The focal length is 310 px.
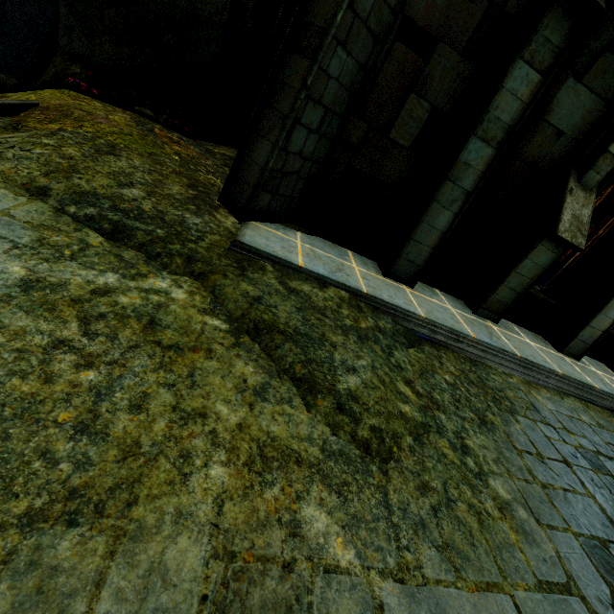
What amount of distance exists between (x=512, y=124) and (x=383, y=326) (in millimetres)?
3831

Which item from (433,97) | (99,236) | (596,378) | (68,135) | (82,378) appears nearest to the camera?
(82,378)

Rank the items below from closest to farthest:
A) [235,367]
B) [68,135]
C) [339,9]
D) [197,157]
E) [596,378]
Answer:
1. [235,367]
2. [339,9]
3. [68,135]
4. [197,157]
5. [596,378]

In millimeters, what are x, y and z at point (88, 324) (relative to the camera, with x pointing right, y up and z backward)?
(-1737, -141, -2443)

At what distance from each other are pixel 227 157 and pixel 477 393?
7000 millimetres

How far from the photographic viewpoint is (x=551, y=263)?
598 centimetres

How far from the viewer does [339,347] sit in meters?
3.52

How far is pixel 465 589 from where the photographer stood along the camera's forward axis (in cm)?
209

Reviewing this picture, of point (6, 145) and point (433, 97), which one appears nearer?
point (6, 145)

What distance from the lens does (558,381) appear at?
6.04 meters

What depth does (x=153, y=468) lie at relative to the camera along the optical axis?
1834 mm

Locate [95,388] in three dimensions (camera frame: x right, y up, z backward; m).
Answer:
(-1.42, -0.54, -2.06)

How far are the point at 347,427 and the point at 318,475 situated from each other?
57 cm

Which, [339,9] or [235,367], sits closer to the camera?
[235,367]

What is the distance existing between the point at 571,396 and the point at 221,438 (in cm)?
703

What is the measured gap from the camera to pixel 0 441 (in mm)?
1622

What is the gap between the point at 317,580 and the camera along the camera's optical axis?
1.75 meters

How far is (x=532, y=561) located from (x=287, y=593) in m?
2.22

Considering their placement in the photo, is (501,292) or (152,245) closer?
(152,245)

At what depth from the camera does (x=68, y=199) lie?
11.7 ft

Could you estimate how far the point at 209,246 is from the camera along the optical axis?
4.09 meters

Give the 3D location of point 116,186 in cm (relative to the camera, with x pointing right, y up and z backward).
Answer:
(-257, 163, -414)

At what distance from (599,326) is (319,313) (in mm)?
7077
